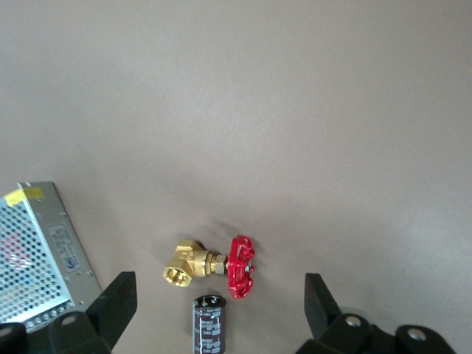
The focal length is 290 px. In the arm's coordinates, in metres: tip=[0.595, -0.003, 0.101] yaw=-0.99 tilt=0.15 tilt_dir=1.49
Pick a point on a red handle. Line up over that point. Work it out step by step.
Red handle: at (241, 254)
Where the gripper would land: (234, 260)
Gap right in the picture ≈ 0.005 m
Gap up in the picture ≈ 0.002 m
Picture right, in the arm's axes = (cos(yaw), sin(yaw)) = (cos(-0.99), sin(-0.99)) = (0.549, -0.836)
Picture up, in the arm's axes = (-sin(yaw), cos(yaw)) = (0.836, 0.549)
Move = gap right × picture right + gap up × picture up = 0.005 × (0.549, -0.836) + 0.002 × (0.836, 0.549) = (0.004, -0.003) m
New position = tip + move = (0.595, -0.003) + (0.004, -0.003) = (0.599, -0.006) m
Distance to move = √(0.004² + (-0.003)²) = 0.005 m
Lined up to begin with (within 0.02 m)? 0.005 < 0.02, so yes
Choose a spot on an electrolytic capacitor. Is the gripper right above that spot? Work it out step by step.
Electrolytic capacitor: at (209, 306)
Where the gripper would land: (234, 260)
Gap right in the picture ≈ -0.028 m
Gap up in the picture ≈ -0.050 m
Picture right, in the arm's axes = (cos(yaw), sin(yaw)) = (cos(-0.99), sin(-0.99)) = (0.549, -0.836)
Picture up, in the arm's axes = (-sin(yaw), cos(yaw)) = (0.836, 0.549)
Move = gap right × picture right + gap up × picture up = -0.028 × (0.549, -0.836) + (-0.050) × (0.836, 0.549) = (-0.057, -0.004) m
New position = tip + move = (0.595, -0.003) + (-0.057, -0.004) = (0.538, -0.007) m
Distance to move = √((-0.057)² + (-0.004)²) = 0.057 m
Lined up (within 0.02 m)? 0.057 ≥ 0.02, so no
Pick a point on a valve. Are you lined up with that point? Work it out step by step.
Valve: at (192, 261)
Where the gripper would land: (234, 260)
Gap right in the picture ≈ -0.038 m
Gap up in the picture ≈ -0.006 m
Picture right, in the arm's axes = (cos(yaw), sin(yaw)) = (cos(-0.99), sin(-0.99)) = (0.549, -0.836)
Picture up, in the arm's axes = (-sin(yaw), cos(yaw)) = (0.836, 0.549)
Move = gap right × picture right + gap up × picture up = -0.038 × (0.549, -0.836) + (-0.006) × (0.836, 0.549) = (-0.026, 0.028) m
New position = tip + move = (0.595, -0.003) + (-0.026, 0.028) = (0.569, 0.025) m
Distance to move = √((-0.026)² + 0.028²) = 0.038 m
Lined up (within 0.02 m)? 0.038 ≥ 0.02, so no
